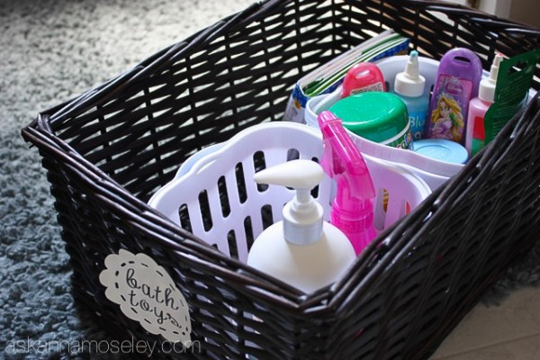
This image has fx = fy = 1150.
Quick check: width of the white soap dispenser seen at (301,233) (centimeters)? Round it.
7 centimetres
Please determine how far apart the white plastic slotted caddy seen at (254,200) and the pink lotion bottle seen at (481,110) are. Give it in centimeters. Round it.
24 centimetres
Depth of the pink lotion bottle seen at (481,110) from the viewer (centimeters)? Round it.
111 centimetres
